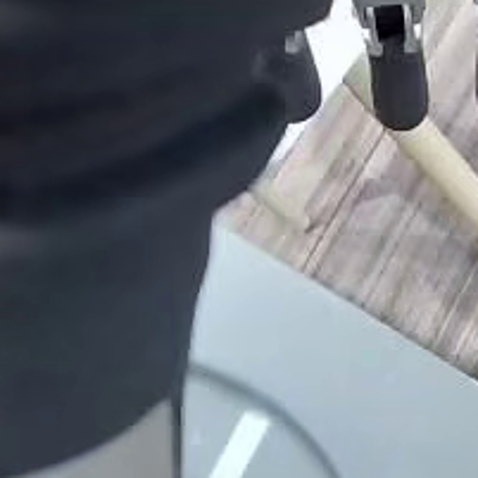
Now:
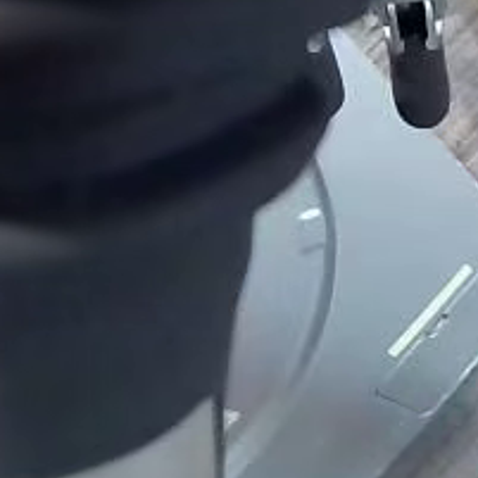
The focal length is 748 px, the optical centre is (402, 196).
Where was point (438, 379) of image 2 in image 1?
out of view
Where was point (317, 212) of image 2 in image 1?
out of view
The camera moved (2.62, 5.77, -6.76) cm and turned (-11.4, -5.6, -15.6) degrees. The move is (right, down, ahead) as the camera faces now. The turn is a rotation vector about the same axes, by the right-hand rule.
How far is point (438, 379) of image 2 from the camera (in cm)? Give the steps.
Same point in image 1: out of view, so can't triangulate
Estimated depth ≈ 62.4 cm
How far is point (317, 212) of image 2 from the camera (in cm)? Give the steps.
Same point in image 1: out of view, so can't triangulate
Estimated depth ≈ 45.3 cm
